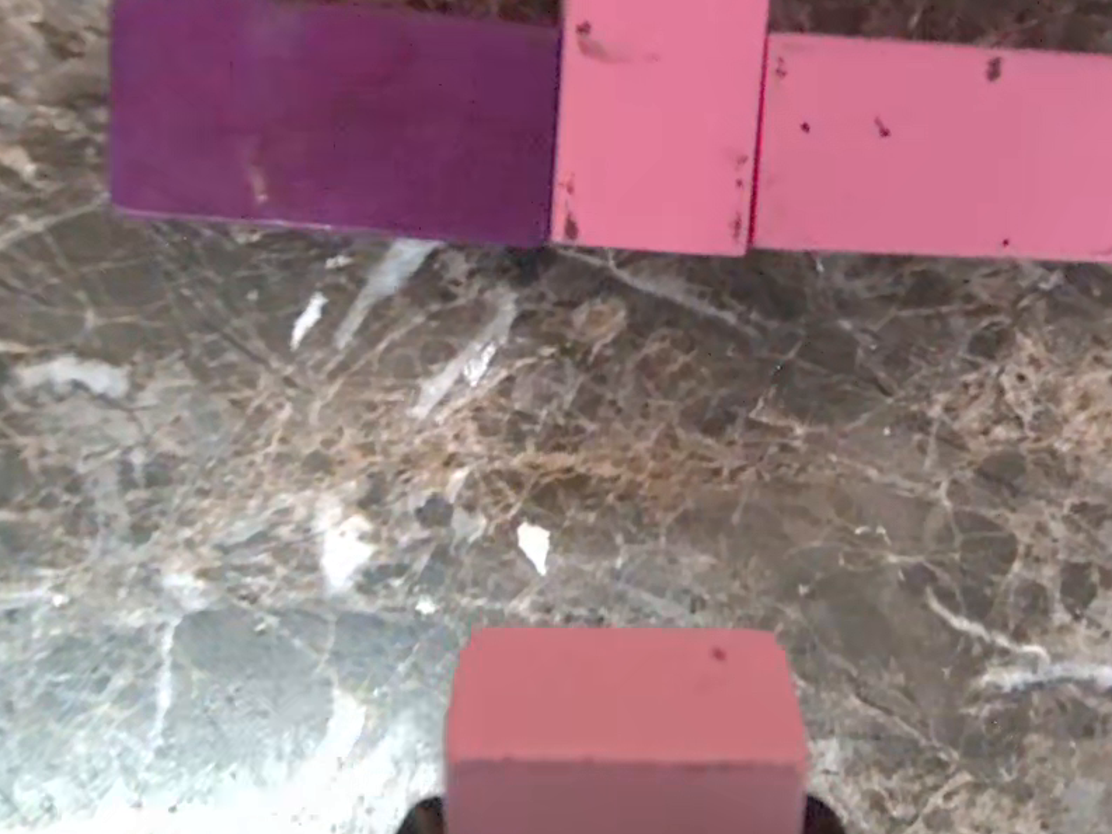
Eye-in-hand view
Give me a length estimate for the purple block. Report lengths in inches. A rough figure will do. Digits only.
Answer: 2
